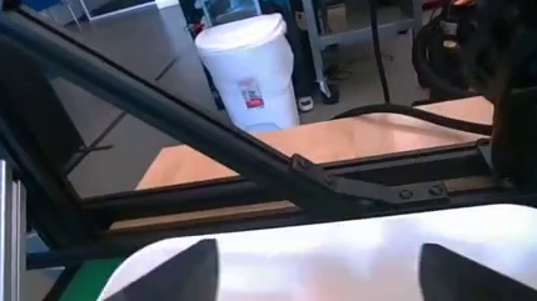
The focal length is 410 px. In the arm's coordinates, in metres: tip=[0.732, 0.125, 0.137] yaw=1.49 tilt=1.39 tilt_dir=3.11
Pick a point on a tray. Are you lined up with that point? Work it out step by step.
Tray: pixel (510, 249)
Spot straight below the gripper: below the picture
Gap right in the picture ≈ 0.066 m
Gap up in the picture ≈ 0.039 m
Picture right, in the arm's axes = (cos(yaw), sin(yaw)) = (cos(1.49), sin(1.49)) = (0.081, 0.997)
Picture up, in the arm's axes = (-sin(yaw), cos(yaw)) = (-0.997, 0.081)
Move = gap right × picture right + gap up × picture up = 0.066 × (0.081, 0.997) + 0.039 × (-0.997, 0.081) = (-0.034, 0.069) m
Target = tip + move = (0.732, 0.125) + (-0.034, 0.069) = (0.698, 0.194) m
Distance to move = √((-0.034)² + 0.069²) = 0.077 m
Lined up (within 0.02 m)? 0.077 ≥ 0.02, so no
